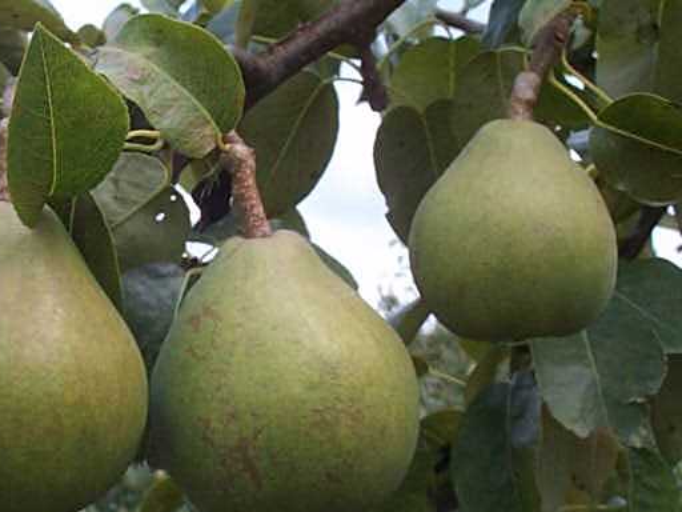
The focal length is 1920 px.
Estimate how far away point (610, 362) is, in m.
0.747
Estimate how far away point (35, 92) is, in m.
0.534
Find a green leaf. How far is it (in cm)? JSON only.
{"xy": [61, 127], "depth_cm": 54.5}
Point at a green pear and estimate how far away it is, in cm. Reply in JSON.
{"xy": [8, 378], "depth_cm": 52.2}
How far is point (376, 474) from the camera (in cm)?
56.4
